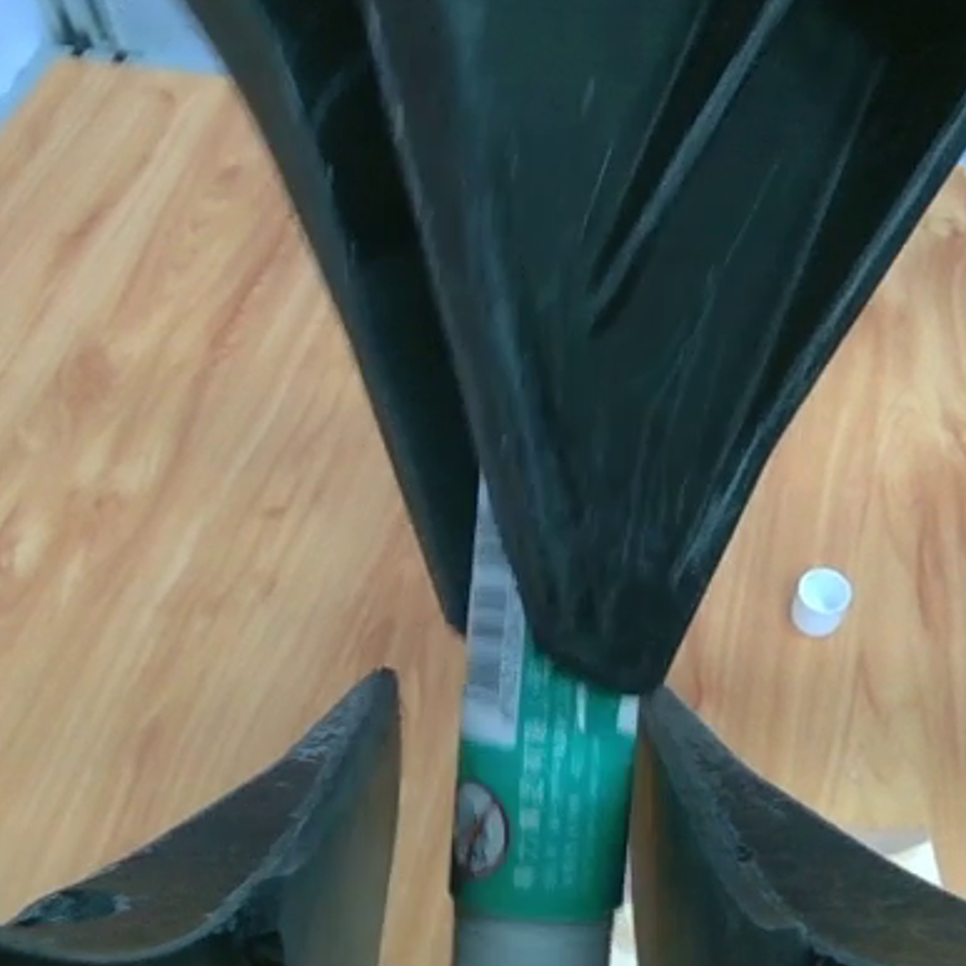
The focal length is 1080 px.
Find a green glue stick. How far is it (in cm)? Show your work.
Position in the image: (545, 725)
Edges: (457, 769), (629, 780)
Size in pixels = √((629 − 457)² + (780 − 769)²) = 172 px
Actual size ≈ 1.8 cm
Distance from the camera = focal length × actual size ÷ size in pixels = 1080 × 1.8 ÷ 172 = 11.3 cm
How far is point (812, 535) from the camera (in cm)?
46.2
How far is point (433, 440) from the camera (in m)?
0.120
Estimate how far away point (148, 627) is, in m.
0.446
